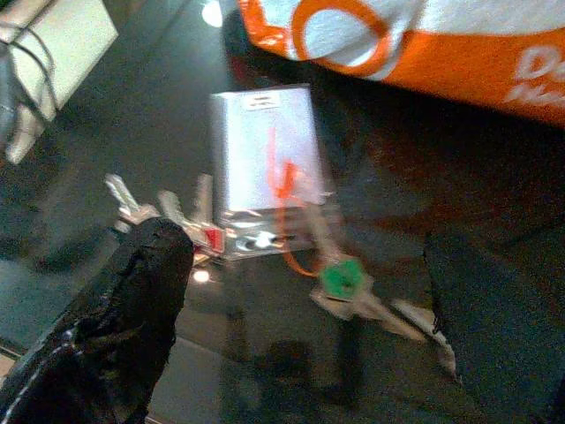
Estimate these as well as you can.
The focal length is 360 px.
### What's the z-distance of the spot at (232, 82) from the camera in cm? Number only.
21.3

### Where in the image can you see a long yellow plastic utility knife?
Not in this picture.

### From this vantage point, how far off is the green-capped key in cm? Number only.
16.5

